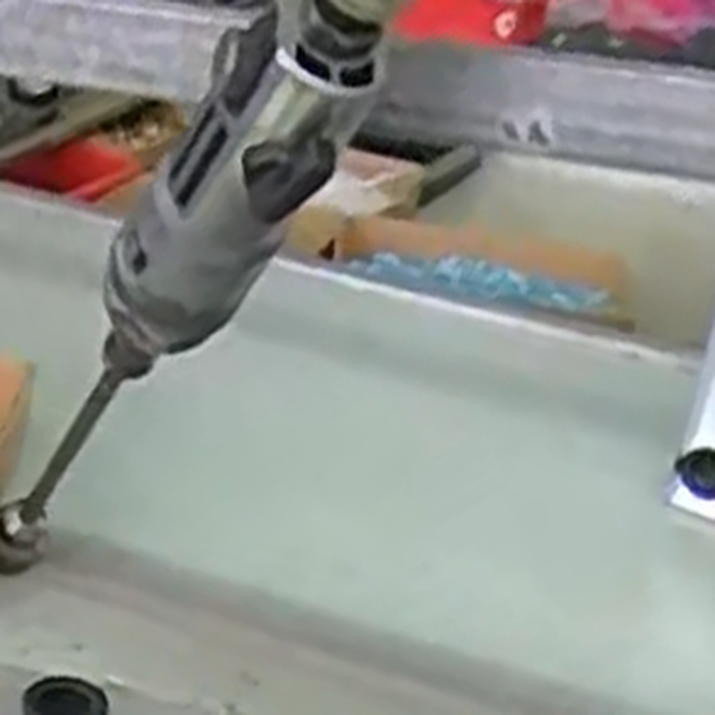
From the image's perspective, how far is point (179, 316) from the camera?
0.511 metres

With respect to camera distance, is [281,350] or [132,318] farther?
[281,350]

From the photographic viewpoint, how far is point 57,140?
4.214 feet

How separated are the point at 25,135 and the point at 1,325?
0.313 m

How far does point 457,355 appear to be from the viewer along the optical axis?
0.991m

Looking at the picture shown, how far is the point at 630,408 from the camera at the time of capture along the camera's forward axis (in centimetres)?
96.1

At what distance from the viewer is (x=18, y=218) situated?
3.498 ft

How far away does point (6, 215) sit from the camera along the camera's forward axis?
1062mm

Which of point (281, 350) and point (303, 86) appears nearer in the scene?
point (303, 86)

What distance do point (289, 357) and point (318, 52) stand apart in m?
0.559

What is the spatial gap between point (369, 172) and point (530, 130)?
1.002 m

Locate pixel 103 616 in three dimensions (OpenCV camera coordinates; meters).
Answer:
(-0.104, 0.106, 0.682)

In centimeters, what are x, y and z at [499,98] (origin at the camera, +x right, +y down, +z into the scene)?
(3.7, -6.9, 46.1)

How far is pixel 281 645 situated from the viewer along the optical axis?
66.1 cm

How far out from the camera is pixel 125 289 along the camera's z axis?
0.508 metres

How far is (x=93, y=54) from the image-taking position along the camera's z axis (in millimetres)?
489

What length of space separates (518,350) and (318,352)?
0.398 ft

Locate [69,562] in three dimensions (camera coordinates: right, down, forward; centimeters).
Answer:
(-12.3, 8.8, 71.3)

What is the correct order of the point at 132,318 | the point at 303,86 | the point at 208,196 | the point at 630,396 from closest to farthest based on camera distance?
1. the point at 303,86
2. the point at 208,196
3. the point at 132,318
4. the point at 630,396

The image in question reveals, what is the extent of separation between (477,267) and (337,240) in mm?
116

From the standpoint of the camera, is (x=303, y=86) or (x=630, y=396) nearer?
(x=303, y=86)

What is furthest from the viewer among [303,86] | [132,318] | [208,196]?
[132,318]

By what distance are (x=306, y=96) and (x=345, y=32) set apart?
23 millimetres
